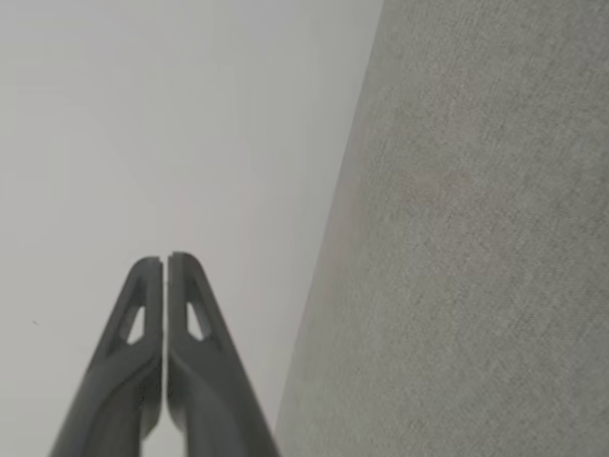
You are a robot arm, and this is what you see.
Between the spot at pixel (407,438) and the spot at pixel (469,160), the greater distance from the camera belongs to the spot at pixel (407,438).
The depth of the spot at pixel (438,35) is 29.4cm.
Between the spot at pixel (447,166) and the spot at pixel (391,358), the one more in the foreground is the spot at pixel (447,166).
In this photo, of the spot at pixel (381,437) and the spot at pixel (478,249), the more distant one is the spot at pixel (381,437).
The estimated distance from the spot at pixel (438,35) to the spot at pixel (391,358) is 18.0cm.
